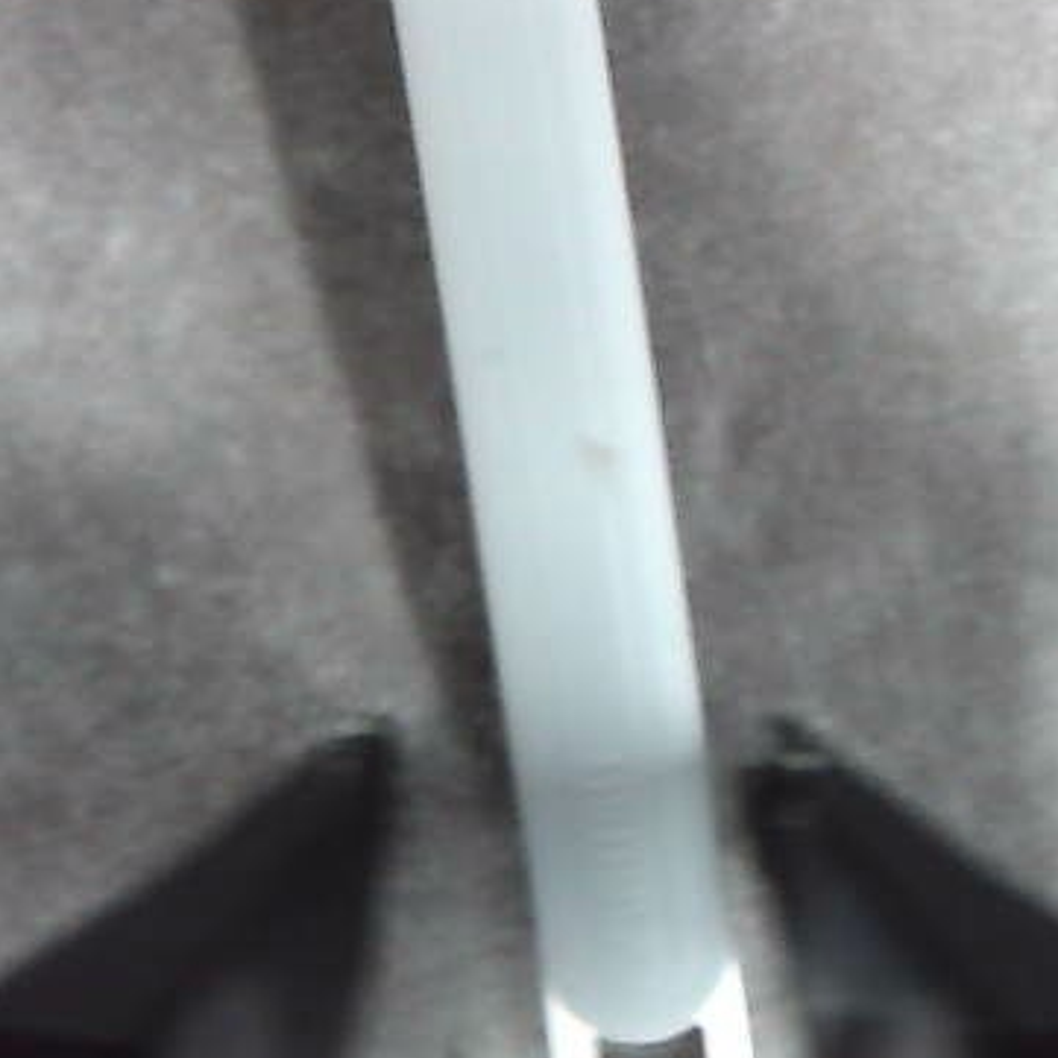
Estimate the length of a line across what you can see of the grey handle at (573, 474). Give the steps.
True size: about 1.7 cm
Edge pixels: (470, 490), (667, 461)
Size in pixels = sqrt((667 - 470)^2 + (490 - 461)^2) = 199 px
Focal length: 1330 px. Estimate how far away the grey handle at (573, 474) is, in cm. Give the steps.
Distance = focal length * true size / size in pixels = 1330 * 1.7 / 199 = 11.4 cm
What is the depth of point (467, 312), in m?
0.11
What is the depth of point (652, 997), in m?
0.11
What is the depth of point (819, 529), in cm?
13.7
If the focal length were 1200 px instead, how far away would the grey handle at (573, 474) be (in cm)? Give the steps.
Distance = focal length * true size / size in pixels = 1200 * 1.7 / 199 = 10.3 cm
